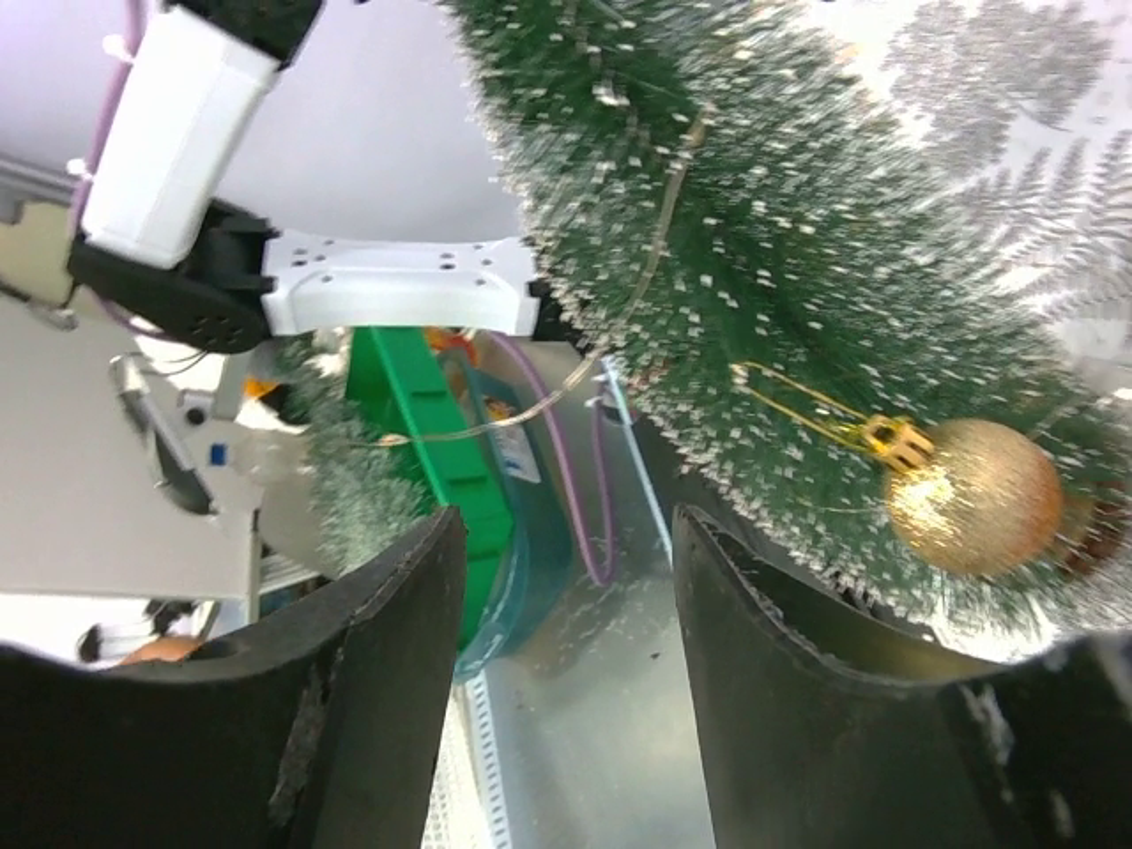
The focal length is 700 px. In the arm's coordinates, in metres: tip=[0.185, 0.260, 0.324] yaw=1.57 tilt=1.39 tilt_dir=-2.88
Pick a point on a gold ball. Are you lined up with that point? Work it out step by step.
Gold ball: pixel (977, 512)
Going straight down, the gripper lands at: (1101, 612)
Offset right in the image ≈ 0.050 m, after correcting for the viewing angle (in raw pixels, the point is left of the landing spot)
Offset up in the image ≈ 0.003 m
Image right, in the arm's axes = (cos(yaw), sin(yaw)) = (cos(1.57), sin(1.57)) = (0.001, 1.000)
Image up, in the arm's axes = (-sin(yaw), cos(yaw)) = (-1.000, 0.001)
Move = offset right × image right + offset up × image up = 0.050 × (0.001, 1.000) + 0.003 × (-1.000, 0.001) = (-0.003, 0.050) m
Target = tip + move = (0.185, 0.260) + (-0.003, 0.050) = (0.182, 0.310) m
Length of the move = √((-0.003)² + 0.050²) = 0.050 m
Lined up (within 0.02 m)? 0.050 ≥ 0.02, so no
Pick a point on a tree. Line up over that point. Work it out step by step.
Tree: pixel (819, 257)
Going straight down, the gripper lands at: (1101, 612)
Offset right in the image ≈ 0.049 m, after correcting for the viewing angle (in raw pixels, the point is left of the landing spot)
Offset up in the image ≈ 0.054 m
Image right, in the arm's axes = (cos(yaw), sin(yaw)) = (cos(1.57), sin(1.57)) = (0.001, 1.000)
Image up, in the arm's axes = (-sin(yaw), cos(yaw)) = (-1.000, 0.001)
Move = offset right × image right + offset up × image up = 0.049 × (0.001, 1.000) + 0.054 × (-1.000, 0.001) = (-0.054, 0.049) m
Target = tip + move = (0.185, 0.260) + (-0.054, 0.049) = (0.131, 0.309) m
Length of the move = √((-0.054)² + 0.049²) = 0.073 m
Already lined up (within 0.02 m)? 0.073 ≥ 0.02, so no
